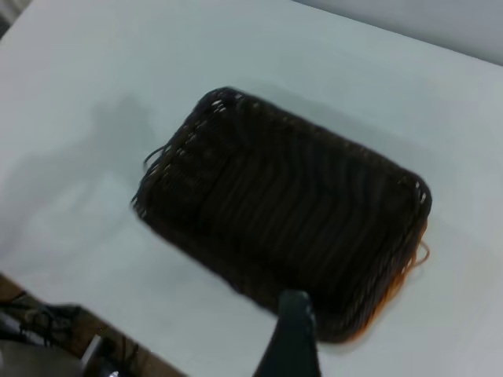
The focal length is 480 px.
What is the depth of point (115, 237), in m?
0.72
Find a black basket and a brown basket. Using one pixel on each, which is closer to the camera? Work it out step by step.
Black basket: at (291, 213), depth ≈ 64.1 cm
Brown basket: at (401, 278), depth ≈ 51.3 cm
Comparison: 51.3 < 64.1
Closer: brown basket
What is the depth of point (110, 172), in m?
0.77
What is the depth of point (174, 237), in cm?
55.7
